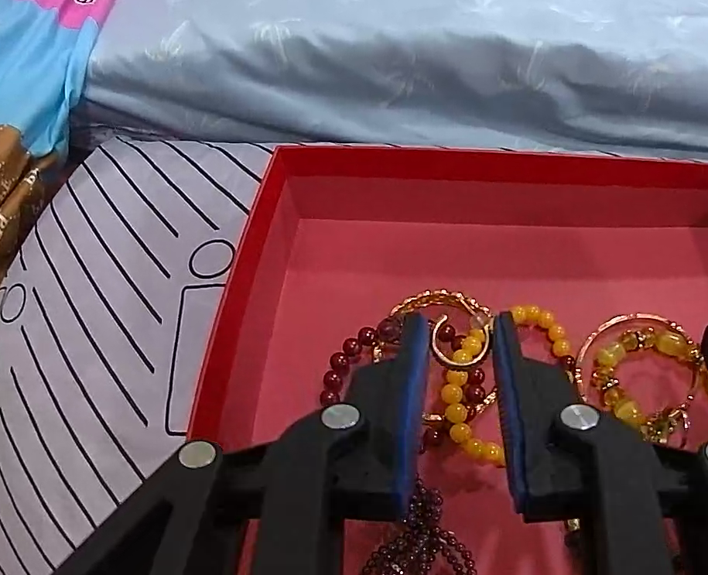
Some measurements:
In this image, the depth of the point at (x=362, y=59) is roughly 29.0 cm.
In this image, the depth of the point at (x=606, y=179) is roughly 19.2 cm.
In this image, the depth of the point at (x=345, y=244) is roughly 23.1 cm.
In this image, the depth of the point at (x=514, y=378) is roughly 9.0 cm.
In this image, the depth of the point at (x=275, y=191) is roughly 20.7 cm.
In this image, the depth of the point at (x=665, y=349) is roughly 17.6 cm.
